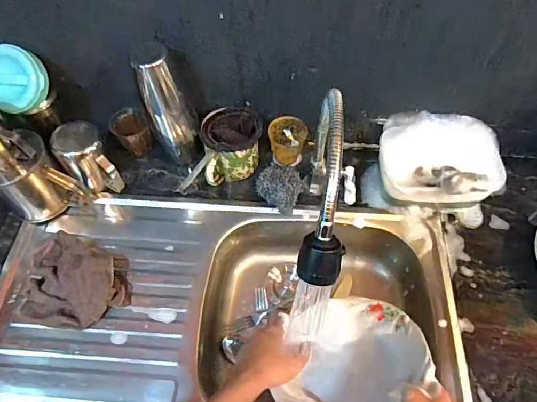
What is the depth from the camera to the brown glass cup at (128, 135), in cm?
77.1
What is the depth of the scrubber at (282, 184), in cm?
72.3
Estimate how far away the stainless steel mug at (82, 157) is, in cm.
70.9
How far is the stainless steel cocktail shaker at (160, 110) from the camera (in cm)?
70.4
